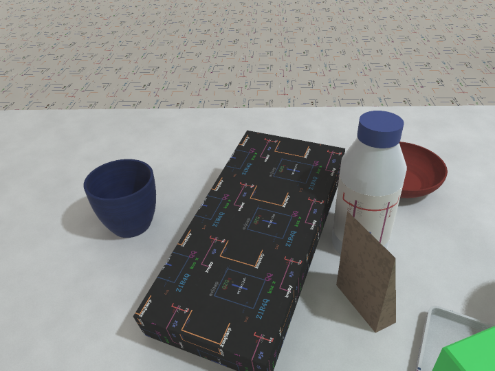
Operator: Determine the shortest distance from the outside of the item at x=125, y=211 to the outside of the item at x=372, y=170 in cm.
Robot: About 15.5 cm
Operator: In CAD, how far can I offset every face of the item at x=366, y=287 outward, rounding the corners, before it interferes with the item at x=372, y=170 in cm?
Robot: About 1.6 cm
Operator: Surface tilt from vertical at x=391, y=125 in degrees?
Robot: About 90 degrees
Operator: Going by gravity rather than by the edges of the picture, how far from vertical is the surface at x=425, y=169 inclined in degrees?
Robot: About 51 degrees
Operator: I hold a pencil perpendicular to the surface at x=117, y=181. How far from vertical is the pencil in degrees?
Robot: About 83 degrees
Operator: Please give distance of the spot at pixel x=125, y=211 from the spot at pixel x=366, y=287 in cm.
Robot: About 19.7 cm
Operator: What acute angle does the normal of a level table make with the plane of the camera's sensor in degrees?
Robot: About 38 degrees
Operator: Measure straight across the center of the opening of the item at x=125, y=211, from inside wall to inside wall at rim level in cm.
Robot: About 5.4 cm
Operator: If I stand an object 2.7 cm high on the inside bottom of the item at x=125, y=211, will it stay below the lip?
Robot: Yes
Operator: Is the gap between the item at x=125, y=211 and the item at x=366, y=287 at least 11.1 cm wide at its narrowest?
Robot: Yes
